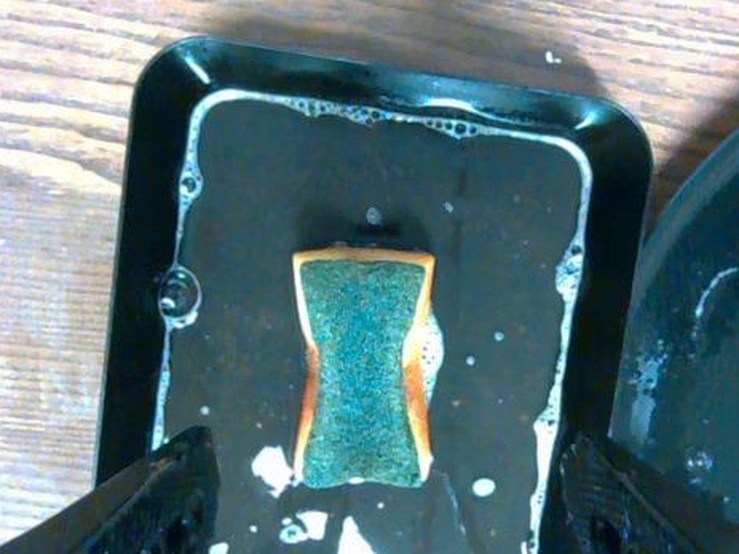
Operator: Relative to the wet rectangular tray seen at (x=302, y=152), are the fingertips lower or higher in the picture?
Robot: lower
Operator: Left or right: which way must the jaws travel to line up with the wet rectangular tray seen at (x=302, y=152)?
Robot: left
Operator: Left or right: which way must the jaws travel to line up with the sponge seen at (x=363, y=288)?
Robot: left
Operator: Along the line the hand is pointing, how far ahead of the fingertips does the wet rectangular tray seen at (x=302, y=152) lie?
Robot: 5.6 in
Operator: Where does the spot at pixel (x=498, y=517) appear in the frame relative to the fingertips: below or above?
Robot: below
